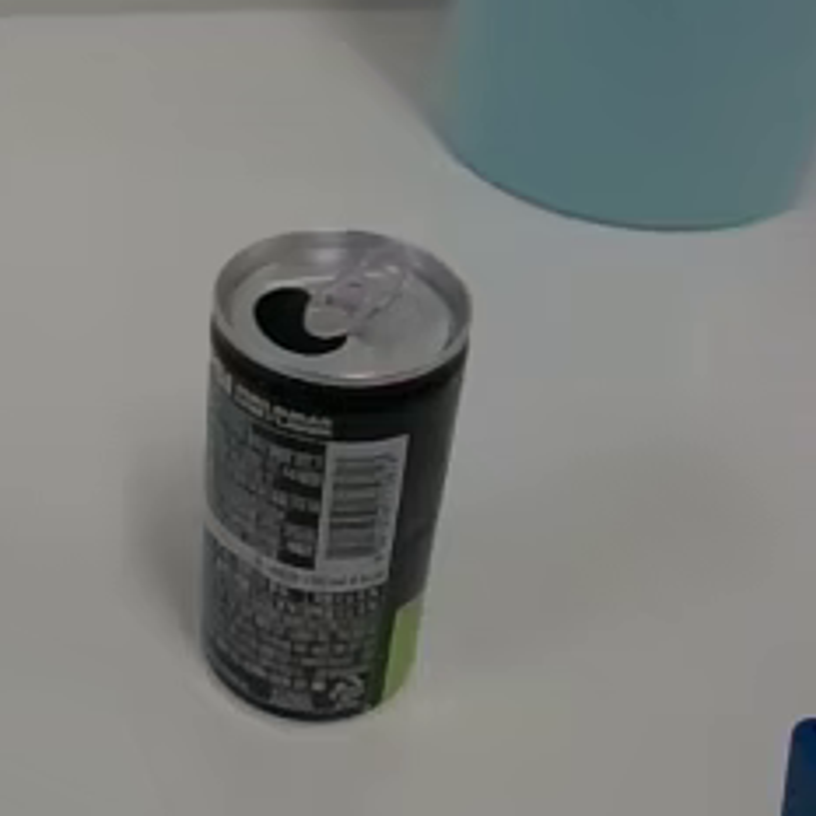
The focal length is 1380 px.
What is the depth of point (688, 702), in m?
0.326
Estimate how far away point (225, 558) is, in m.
0.301
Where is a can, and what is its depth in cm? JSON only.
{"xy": [334, 397], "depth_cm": 26.0}
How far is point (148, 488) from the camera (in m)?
0.381
